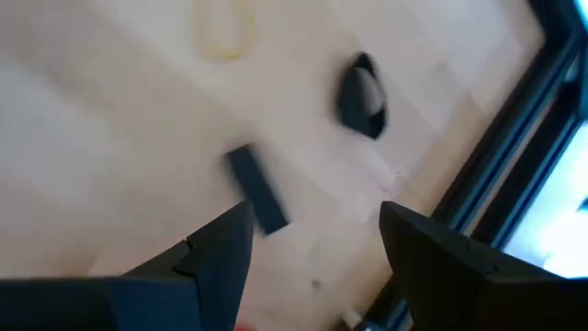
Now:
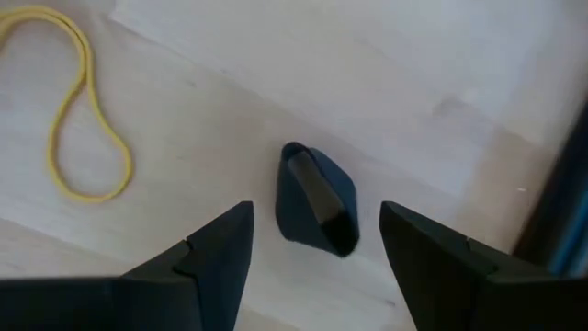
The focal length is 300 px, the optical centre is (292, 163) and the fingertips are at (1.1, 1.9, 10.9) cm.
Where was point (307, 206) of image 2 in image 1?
[360, 101]
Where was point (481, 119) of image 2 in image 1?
[457, 82]
